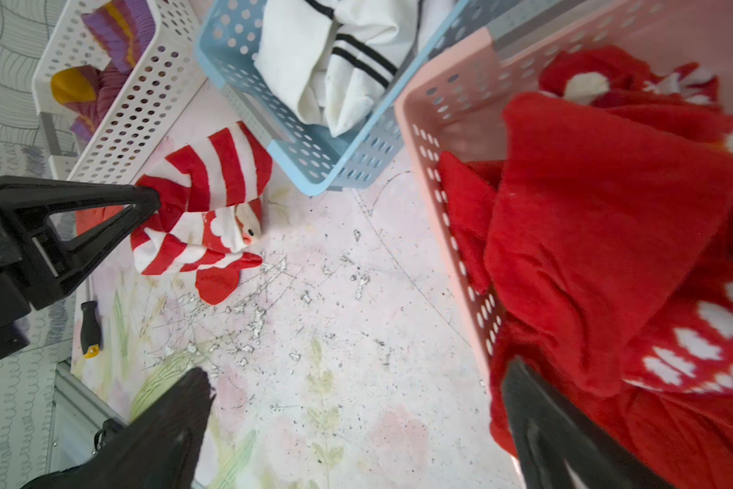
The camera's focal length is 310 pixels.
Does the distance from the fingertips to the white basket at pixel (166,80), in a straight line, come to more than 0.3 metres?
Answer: Yep
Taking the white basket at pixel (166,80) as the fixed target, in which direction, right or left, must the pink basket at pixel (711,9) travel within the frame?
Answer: Left
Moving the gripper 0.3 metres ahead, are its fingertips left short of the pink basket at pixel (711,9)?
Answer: Nope
